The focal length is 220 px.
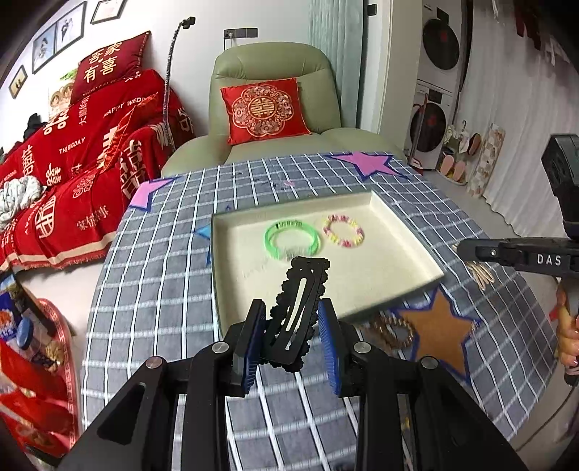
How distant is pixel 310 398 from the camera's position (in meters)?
0.18

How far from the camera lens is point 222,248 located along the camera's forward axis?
314mm

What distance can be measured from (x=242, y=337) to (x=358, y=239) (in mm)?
281

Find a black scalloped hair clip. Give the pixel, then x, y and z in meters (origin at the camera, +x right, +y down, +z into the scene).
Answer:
(300,307), at (0.005, 0.032, 0.119)

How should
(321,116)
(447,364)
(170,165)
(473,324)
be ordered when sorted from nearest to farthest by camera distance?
(447,364)
(473,324)
(170,165)
(321,116)

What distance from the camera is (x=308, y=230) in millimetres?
339

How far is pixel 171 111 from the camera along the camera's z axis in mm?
1078

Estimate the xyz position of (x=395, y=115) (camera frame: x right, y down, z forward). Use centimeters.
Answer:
(63.9, -82.3, 109.8)

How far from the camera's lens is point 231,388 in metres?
0.06

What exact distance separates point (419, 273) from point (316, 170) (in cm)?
33.6

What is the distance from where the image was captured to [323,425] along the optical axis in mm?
161

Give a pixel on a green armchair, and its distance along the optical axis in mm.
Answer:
[320,90], 1071 mm

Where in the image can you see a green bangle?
[292,239]

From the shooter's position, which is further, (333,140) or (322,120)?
(322,120)

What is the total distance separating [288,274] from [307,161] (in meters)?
0.48

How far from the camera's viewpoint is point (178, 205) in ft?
1.33

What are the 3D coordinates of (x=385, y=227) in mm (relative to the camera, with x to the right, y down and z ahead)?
(162, -35, 361)

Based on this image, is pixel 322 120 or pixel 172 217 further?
pixel 322 120

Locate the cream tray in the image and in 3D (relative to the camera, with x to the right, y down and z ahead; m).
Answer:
(362, 286), at (0.090, 0.050, 0.275)

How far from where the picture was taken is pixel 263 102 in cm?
94.4

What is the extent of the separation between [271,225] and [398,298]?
0.22 m

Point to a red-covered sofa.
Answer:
(72, 181)
